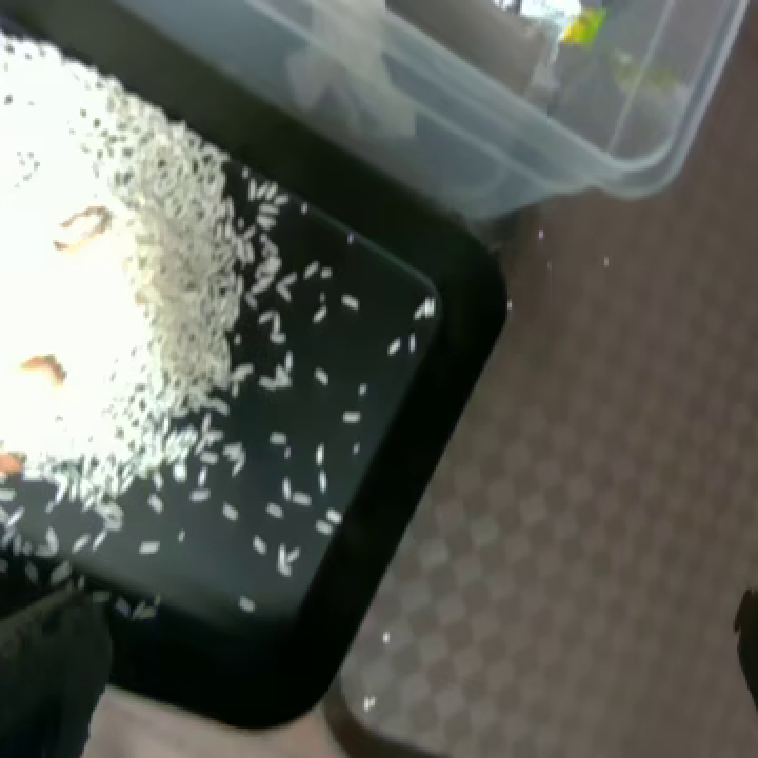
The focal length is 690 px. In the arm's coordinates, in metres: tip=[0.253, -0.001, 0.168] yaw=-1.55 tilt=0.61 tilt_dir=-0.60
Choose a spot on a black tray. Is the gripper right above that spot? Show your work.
Black tray: pixel (236, 664)
Where the gripper would land: (241, 480)
Gap right in the image ≈ -0.001 m
Gap up in the image ≈ -0.068 m
Image right, in the arm's axes = (cos(yaw), sin(yaw)) = (cos(-1.55), sin(-1.55)) = (0.021, -1.000)
Image up, in the arm's axes = (-sin(yaw), cos(yaw)) = (1.000, 0.021)
Move = gap right × image right + gap up × image up = -0.001 × (0.021, -1.000) + (-0.068) × (1.000, 0.021) = (-0.068, 0.000) m
Target = tip + move = (0.253, -0.001) + (-0.068, 0.000) = (0.185, -0.001) m
Distance to move = √((-0.068)² + 0.000²) = 0.068 m
Lined up (within 0.02 m)? 0.068 ≥ 0.02, so no
